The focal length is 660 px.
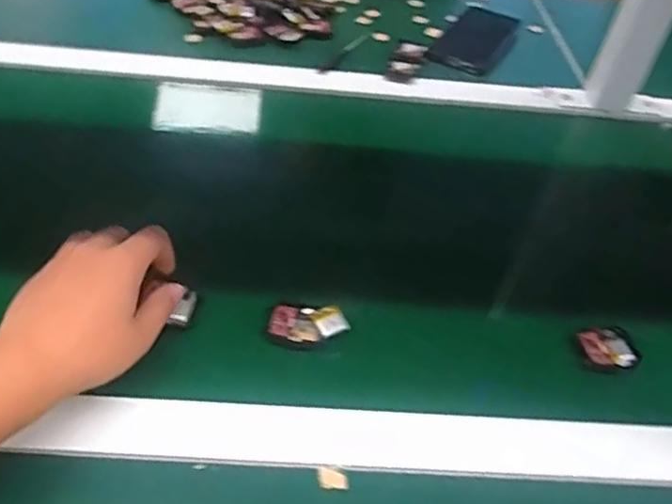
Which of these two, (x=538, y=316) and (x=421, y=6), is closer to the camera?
(x=538, y=316)

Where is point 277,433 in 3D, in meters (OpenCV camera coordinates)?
(-0.038, 0.117, 0.424)

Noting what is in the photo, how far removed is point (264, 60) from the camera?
750mm

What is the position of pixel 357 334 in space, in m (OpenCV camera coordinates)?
(0.018, 0.071, 0.574)

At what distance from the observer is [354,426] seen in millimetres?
436

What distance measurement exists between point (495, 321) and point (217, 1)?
1.792ft

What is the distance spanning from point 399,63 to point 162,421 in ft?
1.712

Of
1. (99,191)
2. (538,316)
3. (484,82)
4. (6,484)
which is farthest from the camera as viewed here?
(484,82)

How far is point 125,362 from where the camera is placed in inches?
16.09

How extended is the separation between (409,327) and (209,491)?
0.777 ft

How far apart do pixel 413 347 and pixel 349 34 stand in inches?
17.39

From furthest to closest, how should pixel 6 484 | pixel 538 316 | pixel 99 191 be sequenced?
pixel 99 191, pixel 538 316, pixel 6 484

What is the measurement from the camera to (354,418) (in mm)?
441

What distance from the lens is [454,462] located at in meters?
0.423

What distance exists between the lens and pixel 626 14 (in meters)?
0.701

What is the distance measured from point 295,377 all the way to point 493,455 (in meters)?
0.194

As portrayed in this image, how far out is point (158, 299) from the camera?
440mm

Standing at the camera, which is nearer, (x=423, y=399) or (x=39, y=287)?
(x=39, y=287)

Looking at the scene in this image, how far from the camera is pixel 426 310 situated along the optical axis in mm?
564

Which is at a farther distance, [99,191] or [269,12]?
[269,12]

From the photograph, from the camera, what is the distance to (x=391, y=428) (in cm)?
43.7

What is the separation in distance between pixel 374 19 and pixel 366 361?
1.674 ft

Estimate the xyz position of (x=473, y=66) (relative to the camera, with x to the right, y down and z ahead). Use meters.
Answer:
(0.167, -0.227, 0.812)
